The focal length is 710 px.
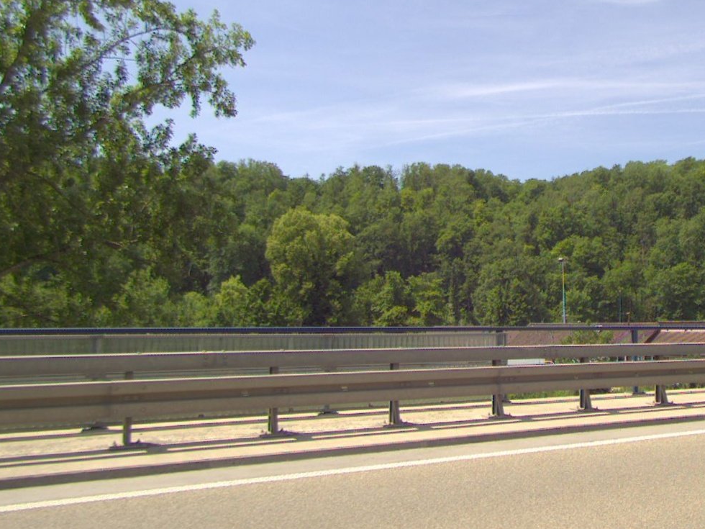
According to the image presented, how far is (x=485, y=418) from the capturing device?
7.49 m

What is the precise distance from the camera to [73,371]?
764cm

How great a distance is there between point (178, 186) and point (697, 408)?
14.3 m

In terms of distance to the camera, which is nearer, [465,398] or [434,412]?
[434,412]

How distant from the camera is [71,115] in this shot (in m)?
19.9

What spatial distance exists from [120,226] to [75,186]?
4.60m

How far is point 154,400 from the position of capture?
663cm

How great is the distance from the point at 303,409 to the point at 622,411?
146 inches

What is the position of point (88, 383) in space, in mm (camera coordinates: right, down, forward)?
(-2216, 992, 6537)

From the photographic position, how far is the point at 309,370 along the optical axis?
7.18m

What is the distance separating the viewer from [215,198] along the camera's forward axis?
23128 millimetres

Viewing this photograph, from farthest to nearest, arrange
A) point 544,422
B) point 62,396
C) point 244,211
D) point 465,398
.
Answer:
point 244,211 → point 465,398 → point 544,422 → point 62,396

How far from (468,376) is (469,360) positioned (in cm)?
18

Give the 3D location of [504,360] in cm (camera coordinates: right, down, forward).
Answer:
(176, 106, 798)

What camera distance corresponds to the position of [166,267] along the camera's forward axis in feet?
73.3

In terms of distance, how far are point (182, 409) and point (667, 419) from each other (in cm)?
540

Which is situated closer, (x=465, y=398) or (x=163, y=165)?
(x=465, y=398)

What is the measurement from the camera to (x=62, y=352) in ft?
22.0

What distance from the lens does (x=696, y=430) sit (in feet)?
22.5

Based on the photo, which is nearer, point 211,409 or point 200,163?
point 211,409

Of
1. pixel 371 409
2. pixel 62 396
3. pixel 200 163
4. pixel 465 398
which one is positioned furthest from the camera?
pixel 200 163

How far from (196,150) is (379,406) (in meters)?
15.8

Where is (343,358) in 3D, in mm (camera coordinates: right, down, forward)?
(-86, 1077, 8590)
